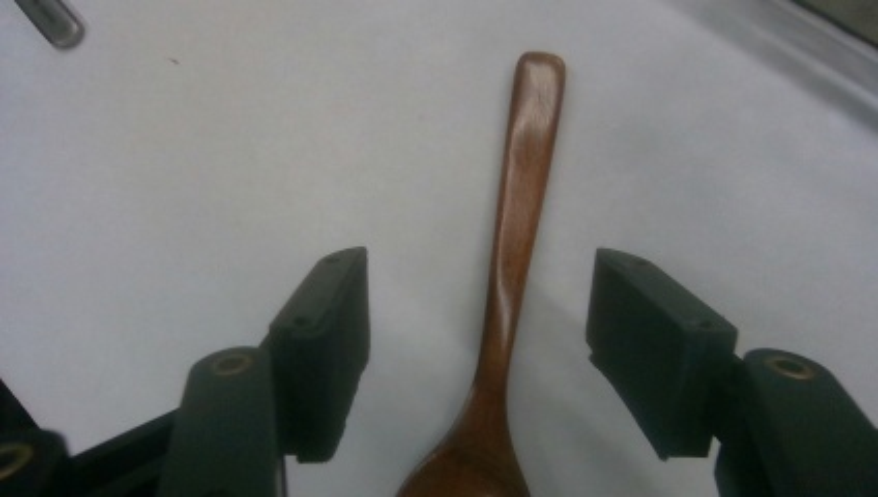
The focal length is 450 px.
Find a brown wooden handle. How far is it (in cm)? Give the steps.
Position in the image: (537, 90)
Edges: (489, 383), (544, 55)
Apparent size = √((544 - 489)² + (383 - 55)²) = 333 px
Actual size ≈ 10.2 cm
Depth = focal length × actual size / apparent size = 450 × 10.2 / 333 = 13.8 cm
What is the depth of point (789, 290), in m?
0.129
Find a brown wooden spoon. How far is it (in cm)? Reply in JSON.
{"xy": [466, 469], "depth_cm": 11.6}
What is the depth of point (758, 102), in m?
0.140
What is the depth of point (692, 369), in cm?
6.7
